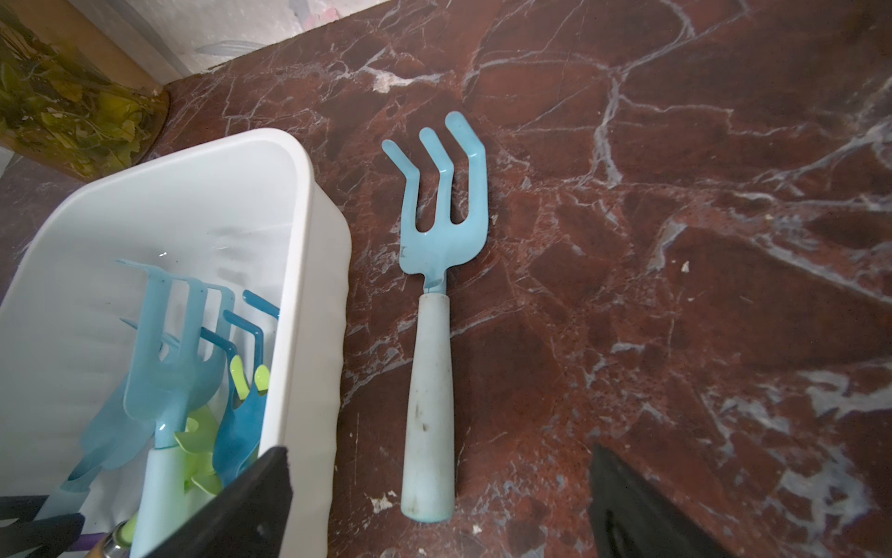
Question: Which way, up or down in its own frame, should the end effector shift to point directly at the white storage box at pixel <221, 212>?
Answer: up

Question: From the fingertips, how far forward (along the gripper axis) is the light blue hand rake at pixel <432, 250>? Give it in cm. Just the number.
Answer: 12.4

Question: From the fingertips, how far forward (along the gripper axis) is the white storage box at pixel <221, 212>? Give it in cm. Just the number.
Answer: 17.2

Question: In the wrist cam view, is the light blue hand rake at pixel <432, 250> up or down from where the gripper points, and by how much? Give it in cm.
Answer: up 1.5

